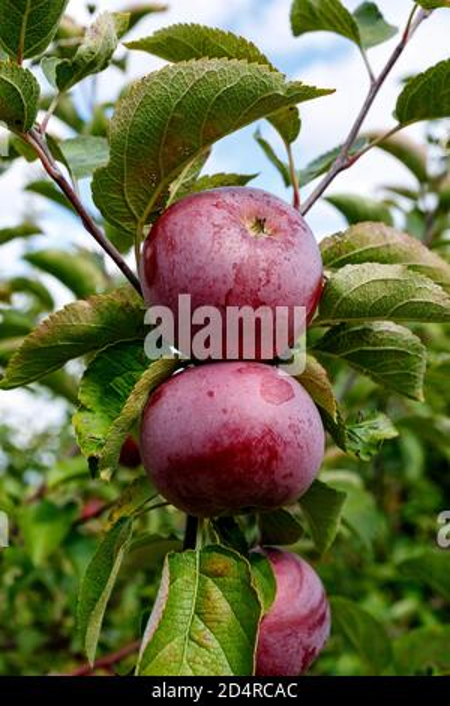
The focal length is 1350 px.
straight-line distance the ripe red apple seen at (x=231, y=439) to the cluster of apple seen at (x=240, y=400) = 0.016 m.
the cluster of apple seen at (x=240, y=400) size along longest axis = 0.202 m.
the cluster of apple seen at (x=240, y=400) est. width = 0.064 m.
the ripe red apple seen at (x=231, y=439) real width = 0.075 m.
